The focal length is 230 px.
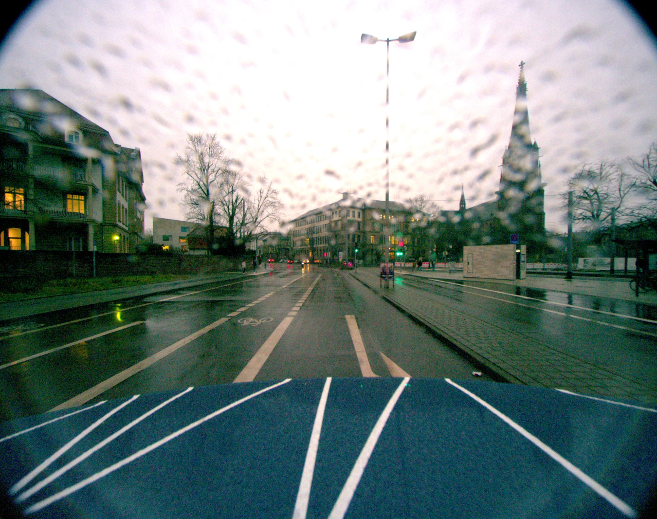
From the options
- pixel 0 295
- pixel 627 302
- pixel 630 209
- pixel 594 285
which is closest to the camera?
pixel 627 302

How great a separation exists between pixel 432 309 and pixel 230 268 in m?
30.9

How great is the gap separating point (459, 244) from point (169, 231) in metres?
92.6

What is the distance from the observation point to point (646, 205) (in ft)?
128

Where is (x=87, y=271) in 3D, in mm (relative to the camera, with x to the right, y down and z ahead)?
(-21409, 782, 20347)

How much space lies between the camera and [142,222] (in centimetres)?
5159

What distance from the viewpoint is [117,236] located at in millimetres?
31378

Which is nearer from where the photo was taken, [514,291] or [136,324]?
[136,324]

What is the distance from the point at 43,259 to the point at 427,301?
28.8 m

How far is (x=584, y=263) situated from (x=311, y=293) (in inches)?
1657

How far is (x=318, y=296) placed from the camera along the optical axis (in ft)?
35.1

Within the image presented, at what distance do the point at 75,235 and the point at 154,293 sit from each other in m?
28.4

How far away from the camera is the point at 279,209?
35.4 m

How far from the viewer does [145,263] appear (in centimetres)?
2337

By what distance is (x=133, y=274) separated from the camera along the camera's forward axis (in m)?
22.7

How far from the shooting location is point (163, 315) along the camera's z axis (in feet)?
25.0

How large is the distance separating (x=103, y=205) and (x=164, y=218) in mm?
52461

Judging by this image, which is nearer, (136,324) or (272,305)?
(136,324)

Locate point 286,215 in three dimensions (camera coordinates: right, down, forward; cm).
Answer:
(-679, -722, 3579)

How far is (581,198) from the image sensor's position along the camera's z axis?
151 ft

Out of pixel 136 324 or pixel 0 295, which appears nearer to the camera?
pixel 136 324

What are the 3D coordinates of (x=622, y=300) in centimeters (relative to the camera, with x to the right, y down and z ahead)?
(1233, 161, 974)

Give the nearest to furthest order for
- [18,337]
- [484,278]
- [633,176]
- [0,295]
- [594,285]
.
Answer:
[18,337] → [0,295] → [594,285] → [484,278] → [633,176]
